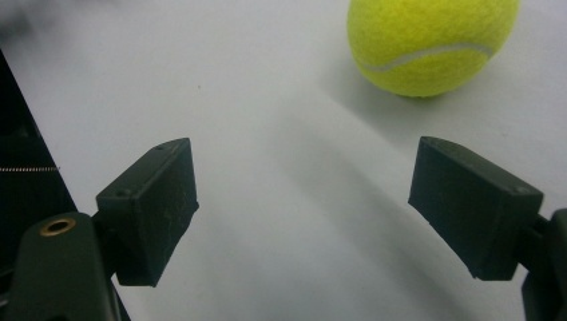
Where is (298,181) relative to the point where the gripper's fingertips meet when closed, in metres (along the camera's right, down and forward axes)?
(-0.001, 0.002, 0.034)

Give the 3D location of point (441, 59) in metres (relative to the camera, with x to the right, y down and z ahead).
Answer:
(0.060, -0.038, 0.108)

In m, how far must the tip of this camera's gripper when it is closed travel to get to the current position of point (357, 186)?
0.036

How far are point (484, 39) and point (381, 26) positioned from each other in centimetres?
3.6

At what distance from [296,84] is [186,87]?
79 millimetres

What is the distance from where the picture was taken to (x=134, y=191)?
68 mm

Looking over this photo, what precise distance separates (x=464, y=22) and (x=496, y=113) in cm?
5.5

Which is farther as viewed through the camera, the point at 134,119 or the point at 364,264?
the point at 134,119

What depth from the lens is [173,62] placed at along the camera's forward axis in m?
0.212

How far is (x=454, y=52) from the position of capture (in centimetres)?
10.6

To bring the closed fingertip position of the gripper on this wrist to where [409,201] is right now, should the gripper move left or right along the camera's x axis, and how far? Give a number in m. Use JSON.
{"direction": "right", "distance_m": 0.038}

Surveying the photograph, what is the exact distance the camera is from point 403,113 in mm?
143

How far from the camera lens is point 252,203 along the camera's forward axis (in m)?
0.150

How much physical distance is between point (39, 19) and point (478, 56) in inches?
15.59

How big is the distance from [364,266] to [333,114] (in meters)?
0.077

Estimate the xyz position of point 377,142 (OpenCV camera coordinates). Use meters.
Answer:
(0.046, -0.009, 0.141)

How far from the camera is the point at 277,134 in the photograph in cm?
16.1

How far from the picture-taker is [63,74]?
0.828ft

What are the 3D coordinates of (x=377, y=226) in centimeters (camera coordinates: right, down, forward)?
(4.2, 2.9, 12.7)

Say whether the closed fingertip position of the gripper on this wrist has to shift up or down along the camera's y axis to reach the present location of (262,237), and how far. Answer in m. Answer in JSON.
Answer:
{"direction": "down", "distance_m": 0.029}

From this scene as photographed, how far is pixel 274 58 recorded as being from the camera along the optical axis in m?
0.183

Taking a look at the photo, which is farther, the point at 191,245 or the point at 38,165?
the point at 38,165

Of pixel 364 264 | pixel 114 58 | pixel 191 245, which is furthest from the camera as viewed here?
pixel 114 58

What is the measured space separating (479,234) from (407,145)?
6.8cm

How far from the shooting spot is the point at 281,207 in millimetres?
144

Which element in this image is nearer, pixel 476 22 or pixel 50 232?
pixel 50 232

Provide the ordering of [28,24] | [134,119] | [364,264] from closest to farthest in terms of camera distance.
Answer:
[364,264], [134,119], [28,24]
